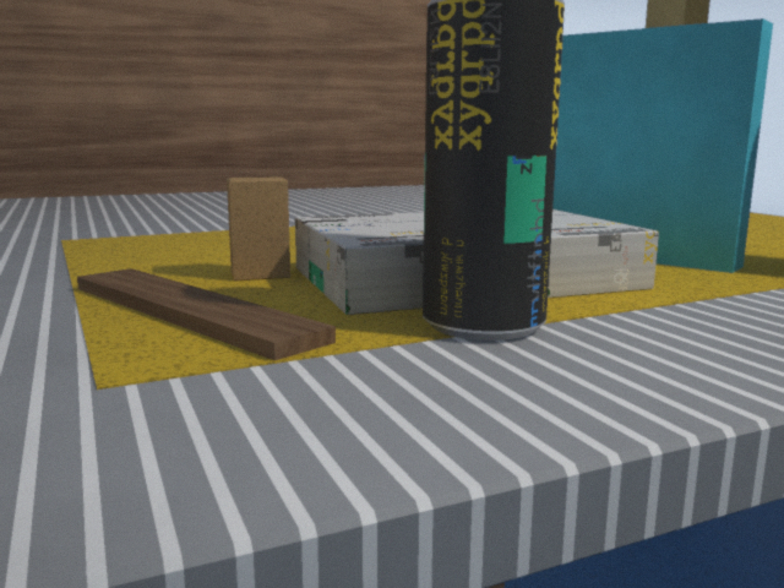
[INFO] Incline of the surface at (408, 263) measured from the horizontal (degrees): 90
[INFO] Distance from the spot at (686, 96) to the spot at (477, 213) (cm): 22.1
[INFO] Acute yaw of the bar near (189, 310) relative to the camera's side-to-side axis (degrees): 43
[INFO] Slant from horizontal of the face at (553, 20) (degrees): 90
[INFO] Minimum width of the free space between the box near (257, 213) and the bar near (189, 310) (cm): 3.8
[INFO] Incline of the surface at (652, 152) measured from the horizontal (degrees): 90
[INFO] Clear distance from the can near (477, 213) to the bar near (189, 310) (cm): 4.1
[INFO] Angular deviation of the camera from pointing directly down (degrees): 77
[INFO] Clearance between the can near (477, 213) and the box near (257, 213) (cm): 10.9
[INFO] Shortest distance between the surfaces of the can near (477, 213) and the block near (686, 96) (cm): 16.4
